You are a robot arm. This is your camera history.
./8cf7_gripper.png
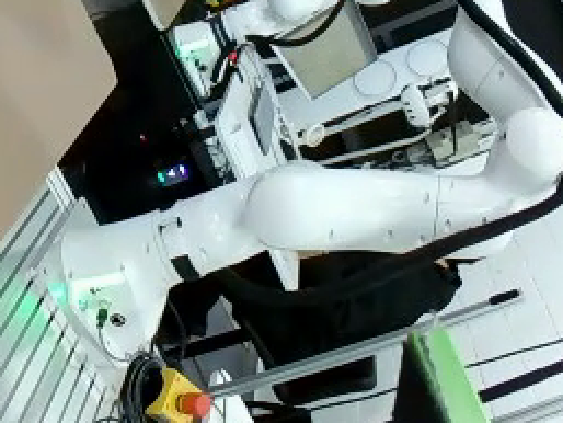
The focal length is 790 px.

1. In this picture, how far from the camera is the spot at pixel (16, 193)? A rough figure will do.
Approximately 0.8 meters
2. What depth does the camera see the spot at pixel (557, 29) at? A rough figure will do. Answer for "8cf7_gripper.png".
Approximately 5.1 meters
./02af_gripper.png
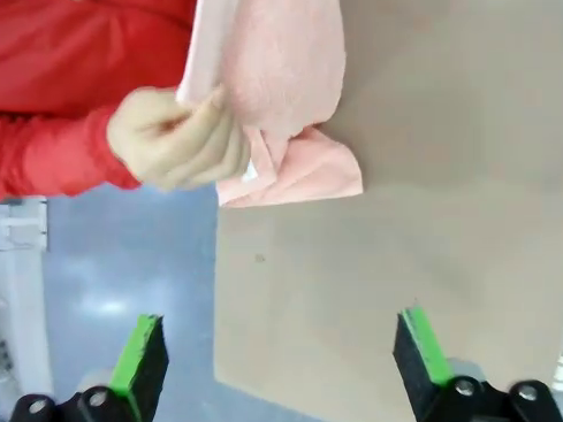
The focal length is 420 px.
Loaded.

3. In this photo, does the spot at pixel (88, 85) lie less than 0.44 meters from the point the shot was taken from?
No
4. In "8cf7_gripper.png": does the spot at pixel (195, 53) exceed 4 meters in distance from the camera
No
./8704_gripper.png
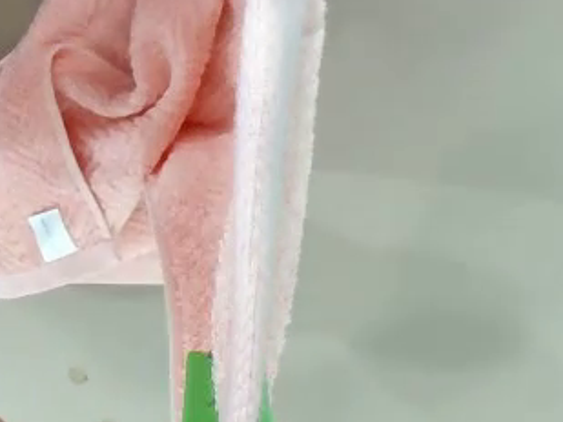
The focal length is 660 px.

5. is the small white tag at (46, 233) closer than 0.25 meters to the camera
No
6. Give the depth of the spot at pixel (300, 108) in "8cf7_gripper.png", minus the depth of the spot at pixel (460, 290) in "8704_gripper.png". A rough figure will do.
2.8 meters
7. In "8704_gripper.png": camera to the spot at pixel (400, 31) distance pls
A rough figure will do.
Approximately 0.5 meters
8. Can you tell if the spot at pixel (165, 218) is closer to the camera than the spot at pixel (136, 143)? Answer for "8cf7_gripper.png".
Yes
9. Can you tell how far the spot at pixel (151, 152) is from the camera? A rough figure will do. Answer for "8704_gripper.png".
Approximately 0.5 meters
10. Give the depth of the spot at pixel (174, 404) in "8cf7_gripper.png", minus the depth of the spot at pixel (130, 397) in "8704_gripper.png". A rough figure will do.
0.6 meters
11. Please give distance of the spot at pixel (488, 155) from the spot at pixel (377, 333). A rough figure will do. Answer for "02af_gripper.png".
Approximately 0.3 meters
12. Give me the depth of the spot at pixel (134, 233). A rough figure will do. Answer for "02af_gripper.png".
Approximately 2.3 meters
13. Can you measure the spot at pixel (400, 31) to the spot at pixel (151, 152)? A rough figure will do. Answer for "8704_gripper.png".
Approximately 0.2 meters
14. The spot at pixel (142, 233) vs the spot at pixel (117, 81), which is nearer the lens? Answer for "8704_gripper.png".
The spot at pixel (117, 81)
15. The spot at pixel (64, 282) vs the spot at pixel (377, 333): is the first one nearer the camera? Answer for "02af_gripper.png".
No
